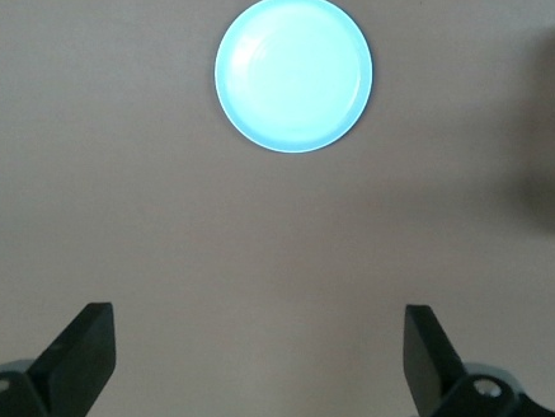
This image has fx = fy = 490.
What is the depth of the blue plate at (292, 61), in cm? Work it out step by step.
Actual size ≈ 18.5 cm
Edge pixels: (215, 73), (371, 73)
Apparent size = 371 − 215 = 156 px
Distance from the camera = focal length × actual size / apparent size = 490 × 18.5 / 156 = 58.1 cm
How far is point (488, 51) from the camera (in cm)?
58.2
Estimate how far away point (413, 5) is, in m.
0.579
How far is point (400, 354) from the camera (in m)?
0.641
